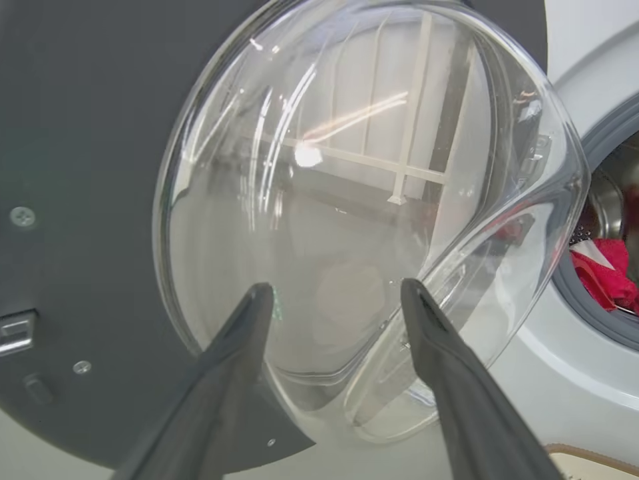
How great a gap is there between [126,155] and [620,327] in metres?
0.51

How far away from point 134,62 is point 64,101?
0.03 m

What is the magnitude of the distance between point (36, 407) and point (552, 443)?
592 mm

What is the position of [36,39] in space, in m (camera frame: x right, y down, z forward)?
(-0.093, -0.066, 0.107)

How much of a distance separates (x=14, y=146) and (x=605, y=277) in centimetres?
55.8

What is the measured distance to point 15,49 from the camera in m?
0.11

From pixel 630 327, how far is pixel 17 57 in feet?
1.82

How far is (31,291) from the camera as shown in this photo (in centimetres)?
14.5

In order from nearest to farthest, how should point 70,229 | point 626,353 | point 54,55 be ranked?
point 54,55 < point 70,229 < point 626,353

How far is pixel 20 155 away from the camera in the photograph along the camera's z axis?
121 mm

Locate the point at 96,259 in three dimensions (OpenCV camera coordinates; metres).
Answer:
(-0.099, 0.009, 0.151)

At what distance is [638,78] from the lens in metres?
0.27

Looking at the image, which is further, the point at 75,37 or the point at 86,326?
the point at 86,326

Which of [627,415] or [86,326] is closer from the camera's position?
[86,326]

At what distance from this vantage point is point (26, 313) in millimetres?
148

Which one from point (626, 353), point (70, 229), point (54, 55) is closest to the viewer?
point (54, 55)

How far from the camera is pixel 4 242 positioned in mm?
133

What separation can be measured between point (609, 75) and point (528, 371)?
1.207ft

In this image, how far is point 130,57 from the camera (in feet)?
0.40

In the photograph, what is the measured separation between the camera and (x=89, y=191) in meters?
0.14

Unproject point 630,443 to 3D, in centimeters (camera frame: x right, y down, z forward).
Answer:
(40.2, 26.4, 37.9)

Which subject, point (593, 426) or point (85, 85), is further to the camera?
point (593, 426)

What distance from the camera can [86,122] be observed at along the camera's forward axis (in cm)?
12.6
